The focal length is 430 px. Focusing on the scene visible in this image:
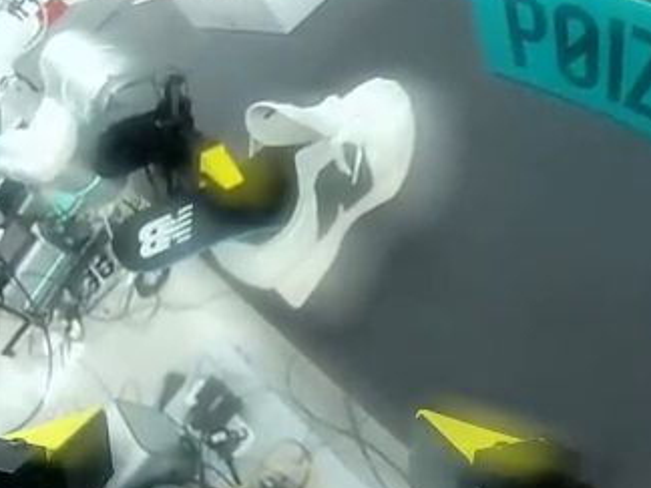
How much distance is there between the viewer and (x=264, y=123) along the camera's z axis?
38.1 centimetres

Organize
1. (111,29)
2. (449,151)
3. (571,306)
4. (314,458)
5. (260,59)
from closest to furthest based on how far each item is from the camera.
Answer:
(571,306), (449,151), (260,59), (314,458), (111,29)

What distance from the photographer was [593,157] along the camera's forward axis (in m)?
0.370

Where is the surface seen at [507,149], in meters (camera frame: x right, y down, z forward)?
(0.196, -0.101, 0.418)

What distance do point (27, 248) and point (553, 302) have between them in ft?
7.136

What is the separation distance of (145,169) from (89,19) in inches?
83.55

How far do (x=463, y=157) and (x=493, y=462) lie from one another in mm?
402

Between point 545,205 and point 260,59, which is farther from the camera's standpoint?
point 260,59

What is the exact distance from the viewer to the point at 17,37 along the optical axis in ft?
9.911

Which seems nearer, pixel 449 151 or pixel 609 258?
pixel 609 258

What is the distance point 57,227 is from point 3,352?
2.825 feet

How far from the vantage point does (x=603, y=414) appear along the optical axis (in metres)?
0.267

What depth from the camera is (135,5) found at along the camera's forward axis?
1.433 m

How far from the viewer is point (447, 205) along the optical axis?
418 millimetres

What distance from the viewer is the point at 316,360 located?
398 millimetres

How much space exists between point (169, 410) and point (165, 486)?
272mm

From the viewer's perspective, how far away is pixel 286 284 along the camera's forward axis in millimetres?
403

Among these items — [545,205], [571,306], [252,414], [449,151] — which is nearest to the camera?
[571,306]

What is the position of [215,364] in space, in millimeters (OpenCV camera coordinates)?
(-327, 365, 1220)

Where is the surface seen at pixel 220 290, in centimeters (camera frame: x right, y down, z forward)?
(-38.4, 16.8, 151.2)

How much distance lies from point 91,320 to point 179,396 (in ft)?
2.802

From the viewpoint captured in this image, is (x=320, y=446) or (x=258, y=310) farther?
(x=320, y=446)

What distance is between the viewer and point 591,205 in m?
0.351
